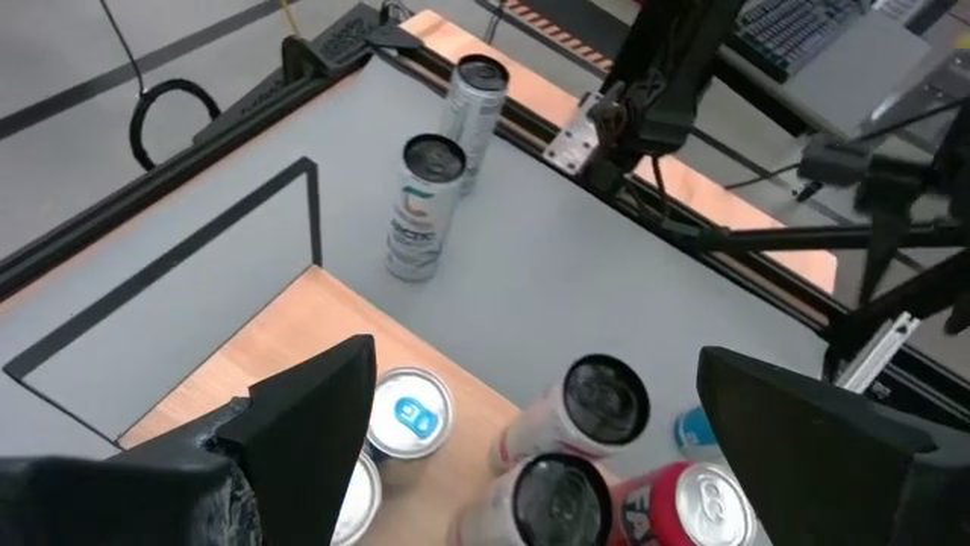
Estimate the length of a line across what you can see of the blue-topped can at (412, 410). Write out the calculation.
Real size ≈ 5.0 cm
Edge pixels: (404, 458), (420, 370)
Size in pixels = √((420 − 404)² + (458 − 370)²) = 89 px
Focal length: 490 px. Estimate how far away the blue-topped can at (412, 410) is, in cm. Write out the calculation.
Distance = focal length × real size / size in pixels = 490 × 5.0 / 89 = 27.5 cm
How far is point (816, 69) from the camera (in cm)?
86.9
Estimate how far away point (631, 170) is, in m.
0.62
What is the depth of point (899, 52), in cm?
100.6
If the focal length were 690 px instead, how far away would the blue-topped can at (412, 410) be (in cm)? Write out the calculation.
Distance = focal length × real size / size in pixels = 690 × 5.0 / 89 = 38.8 cm
